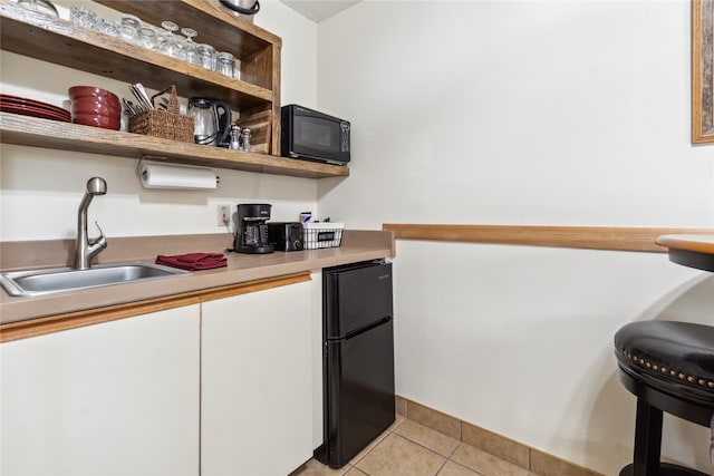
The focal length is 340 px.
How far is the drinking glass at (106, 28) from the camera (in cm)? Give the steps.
Opposite edges: (96, 24), (119, 30)
Actual size: about 9.0 cm
Size in pixels = sqrt((119 - 96)^2 + (30 - 24)^2) = 24 px
Distance from the camera = focal length * actual size / size in pixels = 340 * 9.0 / 24 = 127.5 cm
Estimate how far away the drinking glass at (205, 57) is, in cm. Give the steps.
Opposite edges: (206, 44), (206, 69)
Actual size: about 11.4 cm
Size in pixels = 69 - 44 = 25 px
Distance from the camera = focal length * actual size / size in pixels = 340 * 11.4 / 25 = 155.0 cm
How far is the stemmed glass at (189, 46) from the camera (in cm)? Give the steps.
Opposite edges: (188, 27), (190, 63)
Actual size: about 16.0 cm
Size in pixels = sqrt((190 - 188)^2 + (63 - 27)^2) = 36 px
Distance from the camera = focal length * actual size / size in pixels = 340 * 16.0 / 36 = 151.1 cm
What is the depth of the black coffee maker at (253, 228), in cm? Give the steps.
Opposite edges: (253, 203), (253, 254)
Actual size: about 25.6 cm
Size in pixels = 254 - 203 = 51 px
Distance from the camera = focal length * actual size / size in pixels = 340 * 25.6 / 51 = 170.7 cm
